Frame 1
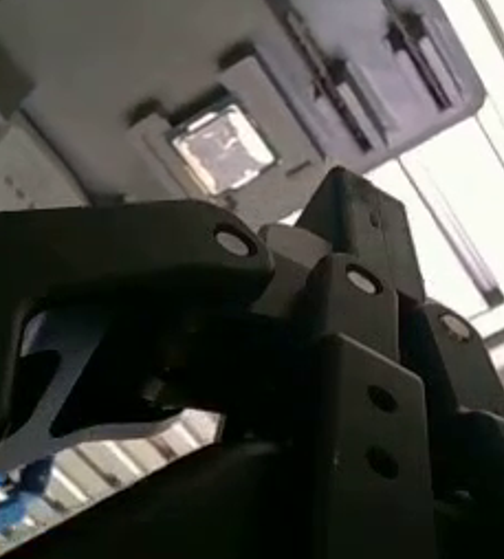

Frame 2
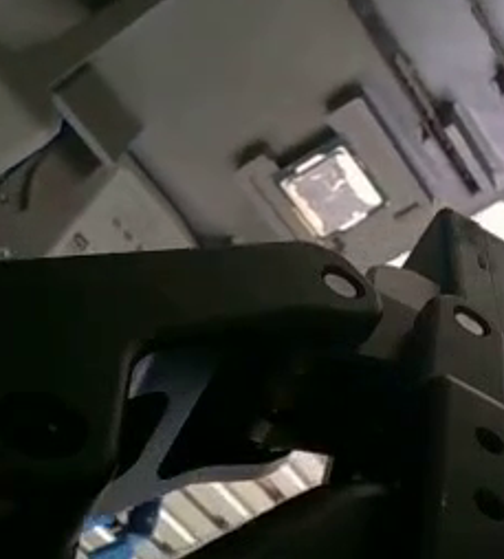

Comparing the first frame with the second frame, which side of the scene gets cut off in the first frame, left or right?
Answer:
left
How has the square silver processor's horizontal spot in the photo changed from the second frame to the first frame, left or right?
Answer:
left
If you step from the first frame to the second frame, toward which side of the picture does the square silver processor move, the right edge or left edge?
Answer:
right edge
